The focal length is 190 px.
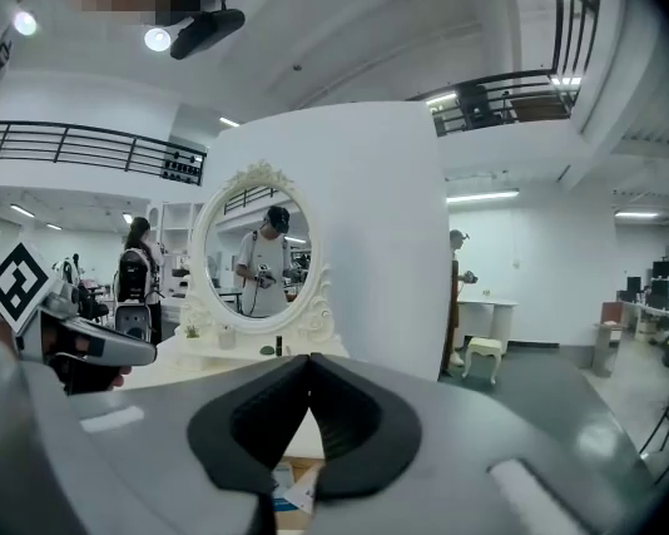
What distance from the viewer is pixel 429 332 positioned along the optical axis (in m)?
0.795

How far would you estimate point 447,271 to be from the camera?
0.771 m

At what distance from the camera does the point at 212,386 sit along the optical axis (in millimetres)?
59

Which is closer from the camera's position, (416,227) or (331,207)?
(416,227)

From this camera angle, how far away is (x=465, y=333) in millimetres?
2332

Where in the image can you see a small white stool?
(484, 350)

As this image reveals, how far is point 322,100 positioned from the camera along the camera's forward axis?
12.947 feet

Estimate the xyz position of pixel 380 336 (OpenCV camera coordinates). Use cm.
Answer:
(22.1, 32.7, 87.8)

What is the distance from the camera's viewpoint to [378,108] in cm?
90.2

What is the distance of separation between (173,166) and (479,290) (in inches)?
238.04

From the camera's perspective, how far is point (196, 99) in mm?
2724

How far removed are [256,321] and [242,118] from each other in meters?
5.308

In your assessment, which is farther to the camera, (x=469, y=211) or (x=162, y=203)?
(x=469, y=211)

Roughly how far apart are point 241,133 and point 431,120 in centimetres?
213.3

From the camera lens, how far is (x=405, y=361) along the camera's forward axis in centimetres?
82.4

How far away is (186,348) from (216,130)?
5.386 metres

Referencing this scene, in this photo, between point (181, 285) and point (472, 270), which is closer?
point (181, 285)

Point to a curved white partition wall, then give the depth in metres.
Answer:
(378, 228), 0.908 metres

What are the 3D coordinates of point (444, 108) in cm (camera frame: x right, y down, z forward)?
(162.7, -220.4, 204.3)

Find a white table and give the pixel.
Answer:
(495, 306)
